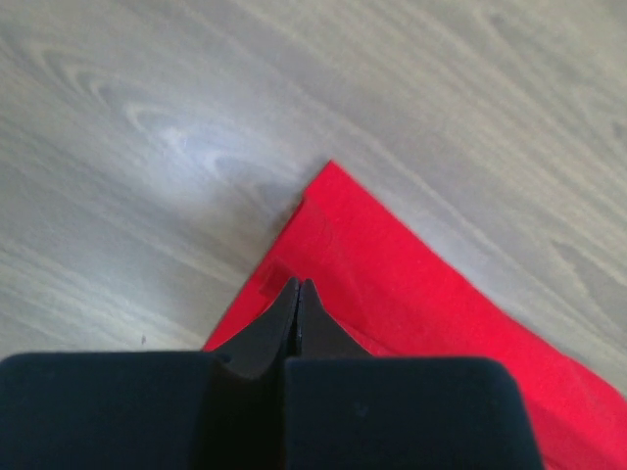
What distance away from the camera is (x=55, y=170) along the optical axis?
0.19 metres

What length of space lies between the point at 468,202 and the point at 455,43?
0.10 metres

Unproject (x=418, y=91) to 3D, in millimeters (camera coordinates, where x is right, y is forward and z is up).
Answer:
(62, 232, 90)

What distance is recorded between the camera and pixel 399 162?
0.23m

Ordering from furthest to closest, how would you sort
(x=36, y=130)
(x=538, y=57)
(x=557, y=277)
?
(x=557, y=277), (x=538, y=57), (x=36, y=130)

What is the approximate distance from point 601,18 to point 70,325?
37.9cm

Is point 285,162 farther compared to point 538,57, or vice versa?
point 538,57

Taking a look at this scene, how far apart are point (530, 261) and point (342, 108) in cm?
16.6

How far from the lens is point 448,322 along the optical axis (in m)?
0.25

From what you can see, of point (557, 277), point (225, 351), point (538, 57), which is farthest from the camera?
point (557, 277)

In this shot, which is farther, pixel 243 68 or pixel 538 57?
pixel 538 57

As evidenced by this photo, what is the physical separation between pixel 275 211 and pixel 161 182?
6.4 cm

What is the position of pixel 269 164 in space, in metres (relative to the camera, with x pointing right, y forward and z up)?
(-0.026, 0.216, 0.042)

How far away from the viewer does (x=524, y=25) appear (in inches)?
9.56

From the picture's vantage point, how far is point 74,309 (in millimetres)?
201

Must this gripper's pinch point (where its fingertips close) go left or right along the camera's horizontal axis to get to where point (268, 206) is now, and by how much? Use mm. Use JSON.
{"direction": "left", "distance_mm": 20}

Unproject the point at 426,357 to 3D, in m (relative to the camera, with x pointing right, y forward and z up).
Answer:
(0.010, 0.033, -0.010)

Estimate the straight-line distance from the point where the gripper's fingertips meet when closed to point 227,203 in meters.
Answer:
0.09

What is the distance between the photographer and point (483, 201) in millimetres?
249

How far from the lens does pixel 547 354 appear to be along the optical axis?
0.27m

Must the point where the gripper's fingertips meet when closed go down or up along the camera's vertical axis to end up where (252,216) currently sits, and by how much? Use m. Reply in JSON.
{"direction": "up", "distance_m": 0.032}

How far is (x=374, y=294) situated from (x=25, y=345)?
7.56 inches

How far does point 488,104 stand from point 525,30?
54 mm

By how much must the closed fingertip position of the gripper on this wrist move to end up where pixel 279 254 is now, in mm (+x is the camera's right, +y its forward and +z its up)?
(-14, 71, 10)

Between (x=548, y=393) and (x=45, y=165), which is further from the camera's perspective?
(x=548, y=393)

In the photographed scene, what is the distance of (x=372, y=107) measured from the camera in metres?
0.23

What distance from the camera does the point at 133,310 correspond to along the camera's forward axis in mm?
208
